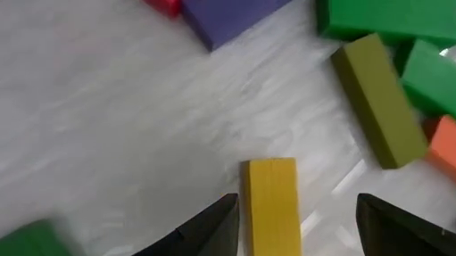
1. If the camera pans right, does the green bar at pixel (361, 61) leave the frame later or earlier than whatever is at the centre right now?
later
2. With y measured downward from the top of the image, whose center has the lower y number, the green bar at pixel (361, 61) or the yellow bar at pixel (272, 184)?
the green bar
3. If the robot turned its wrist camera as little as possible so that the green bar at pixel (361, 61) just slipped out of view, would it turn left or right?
left
